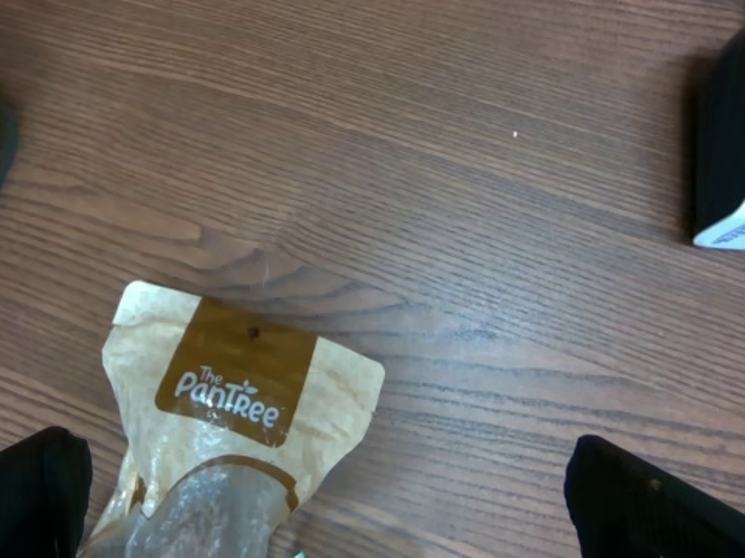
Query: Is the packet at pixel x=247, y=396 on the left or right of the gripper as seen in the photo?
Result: Left.
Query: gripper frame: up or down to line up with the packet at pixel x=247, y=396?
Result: Down.
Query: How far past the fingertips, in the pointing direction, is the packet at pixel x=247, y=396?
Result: 0.130 meters.
